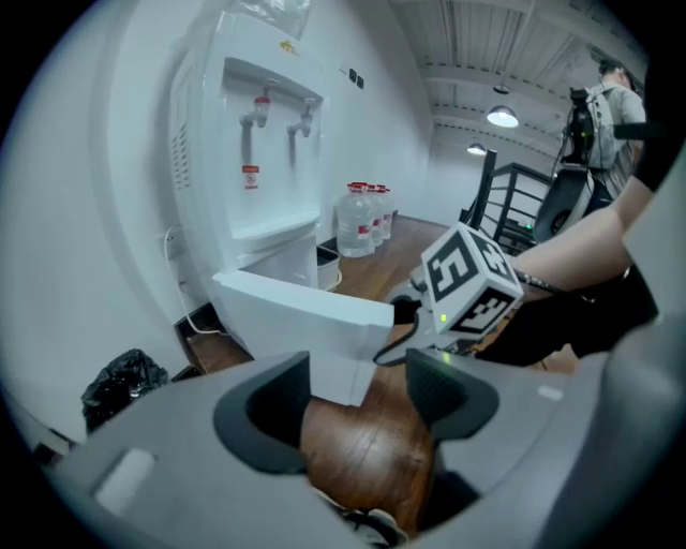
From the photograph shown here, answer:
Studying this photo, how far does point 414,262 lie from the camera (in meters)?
1.183

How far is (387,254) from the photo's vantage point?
4.099ft

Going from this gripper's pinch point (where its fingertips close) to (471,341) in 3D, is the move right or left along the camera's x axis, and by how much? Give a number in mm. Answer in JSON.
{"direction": "right", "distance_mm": 136}

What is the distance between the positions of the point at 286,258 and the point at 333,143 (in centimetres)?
85.9

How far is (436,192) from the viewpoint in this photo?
12.249 feet

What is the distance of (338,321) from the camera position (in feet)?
0.624

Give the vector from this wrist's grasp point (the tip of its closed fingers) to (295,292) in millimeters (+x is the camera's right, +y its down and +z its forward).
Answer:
(-77, -27, 102)

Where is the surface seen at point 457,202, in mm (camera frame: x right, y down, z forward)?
(2960, -1885, 3623)

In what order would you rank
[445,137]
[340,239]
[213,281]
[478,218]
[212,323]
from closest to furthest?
[213,281], [212,323], [340,239], [478,218], [445,137]

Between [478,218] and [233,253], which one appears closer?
[233,253]

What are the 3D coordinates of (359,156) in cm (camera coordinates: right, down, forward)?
(10.6, -93.7, 112.9)

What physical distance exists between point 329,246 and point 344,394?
1.015 metres

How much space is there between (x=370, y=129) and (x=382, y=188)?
53.6cm

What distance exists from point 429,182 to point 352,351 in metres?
4.843

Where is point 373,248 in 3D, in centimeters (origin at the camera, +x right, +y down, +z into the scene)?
(20.9, -18.7, 122.4)

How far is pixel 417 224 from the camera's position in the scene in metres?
2.262

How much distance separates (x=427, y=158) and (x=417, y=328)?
4.608 metres

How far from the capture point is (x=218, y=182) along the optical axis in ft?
0.567

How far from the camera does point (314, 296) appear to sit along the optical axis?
0.211 metres

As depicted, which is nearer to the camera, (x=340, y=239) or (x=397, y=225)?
(x=340, y=239)

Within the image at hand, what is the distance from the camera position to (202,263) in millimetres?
300

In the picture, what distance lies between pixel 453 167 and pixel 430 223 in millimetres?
2541

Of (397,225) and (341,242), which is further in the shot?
(397,225)

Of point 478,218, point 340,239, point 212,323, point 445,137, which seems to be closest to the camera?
point 212,323

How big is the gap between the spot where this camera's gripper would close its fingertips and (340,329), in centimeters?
9.1

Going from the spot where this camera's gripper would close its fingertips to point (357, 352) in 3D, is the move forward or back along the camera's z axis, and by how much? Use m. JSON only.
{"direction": "forward", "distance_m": 0.104}

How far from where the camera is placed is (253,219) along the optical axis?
0.884ft
